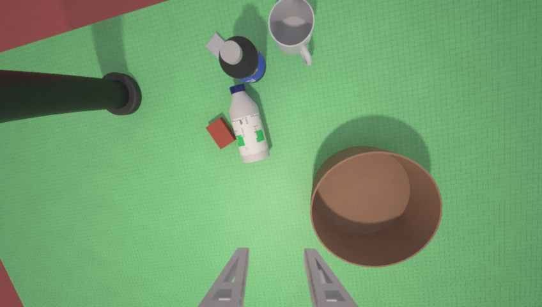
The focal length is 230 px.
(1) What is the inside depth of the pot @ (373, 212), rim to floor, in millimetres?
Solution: 90
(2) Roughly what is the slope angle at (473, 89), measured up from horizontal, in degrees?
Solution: 0
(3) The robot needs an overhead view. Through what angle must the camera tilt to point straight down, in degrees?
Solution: 14
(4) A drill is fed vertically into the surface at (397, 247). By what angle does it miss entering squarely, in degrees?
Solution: 85
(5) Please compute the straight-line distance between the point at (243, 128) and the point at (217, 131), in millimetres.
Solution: 76
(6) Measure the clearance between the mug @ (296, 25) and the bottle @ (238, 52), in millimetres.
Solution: 31
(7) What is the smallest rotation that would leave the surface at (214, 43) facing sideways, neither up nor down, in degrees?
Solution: 90
